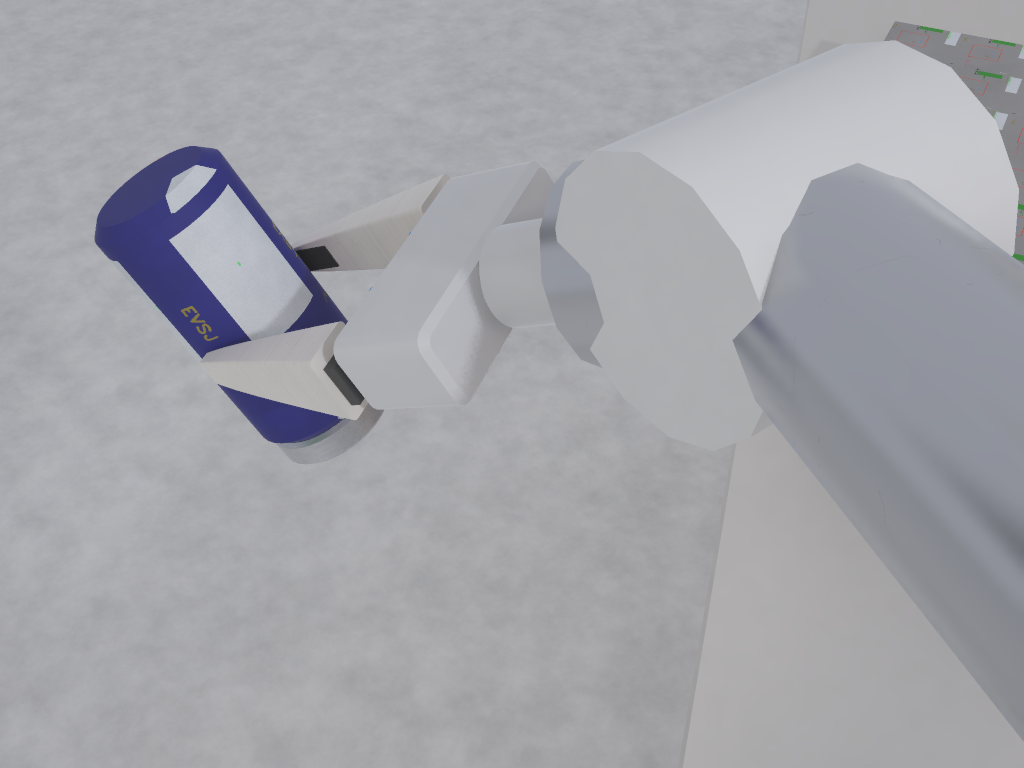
Of the point at [991, 467] and the jar at [223, 282], which sits deeper in the scene?
A: the jar at [223, 282]
B: the point at [991, 467]
A

Could you estimate how far the point at [23, 467] is from the camera?
A: 3.21 m
B: 1.93 m
B

What's the depth to the point at [485, 125]?
A: 1.74 m
B: 2.65 m
C: 1.15 m
B

